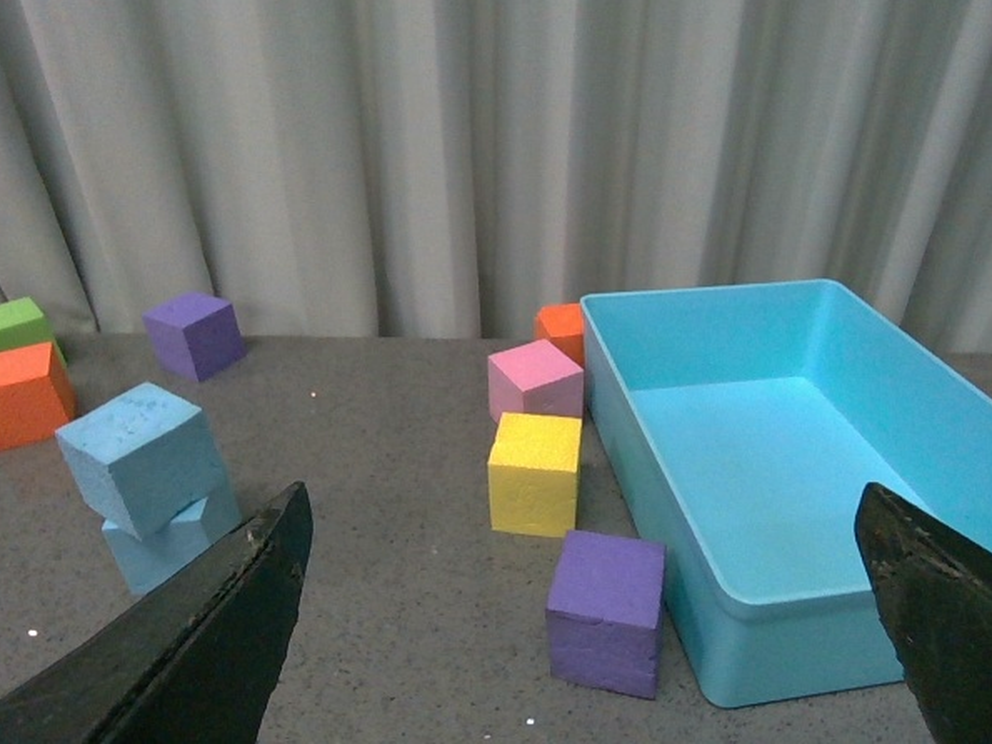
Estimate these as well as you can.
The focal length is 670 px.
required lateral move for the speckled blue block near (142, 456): left
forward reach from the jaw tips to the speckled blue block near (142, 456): 21.5 centimeters
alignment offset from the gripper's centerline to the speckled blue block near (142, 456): left 21.9 centimeters, down 16.7 centimeters
